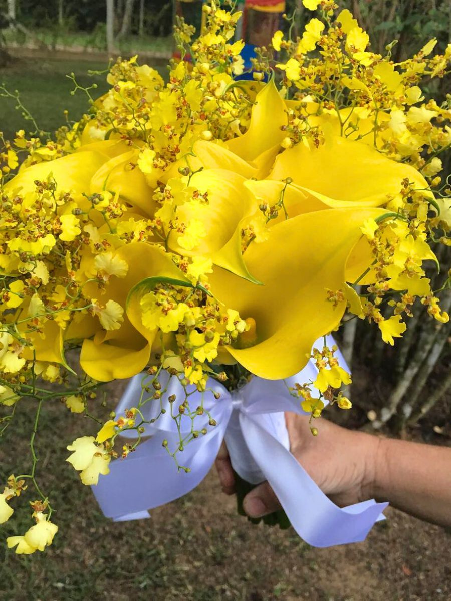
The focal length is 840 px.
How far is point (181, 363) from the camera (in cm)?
55.0
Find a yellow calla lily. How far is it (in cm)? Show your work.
Position in the image: (292, 287)
Edge pixels: (248, 369), (336, 209)
Apparent size = √((336 − 248)² + (369 − 209)²) = 183 px
Physical size ≈ 12.4 cm
Depth = focal length × physical size ÷ apparent size = 840 × 12.4 ÷ 183 = 56.9 cm
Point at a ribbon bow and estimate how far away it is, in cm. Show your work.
Position in the image: (246, 453)
Edge pixels: (124, 433), (386, 504)
Apparent size = √((386 − 124)² + (504 − 433)²) = 271 px
Physical size ≈ 24.1 cm
Depth = focal length × physical size ÷ apparent size = 840 × 24.1 ÷ 271 = 74.7 cm
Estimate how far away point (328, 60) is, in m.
0.61
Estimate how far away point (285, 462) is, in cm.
73.4
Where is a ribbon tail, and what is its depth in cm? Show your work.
Position in the image: (305, 492)
Edge pixels: (239, 418), (360, 541)
Apparent size = √((360 − 239)² + (541 − 418)²) = 173 px
Physical size ≈ 15.1 cm
Depth = focal length × physical size ÷ apparent size = 840 × 15.1 ÷ 173 = 73.3 cm
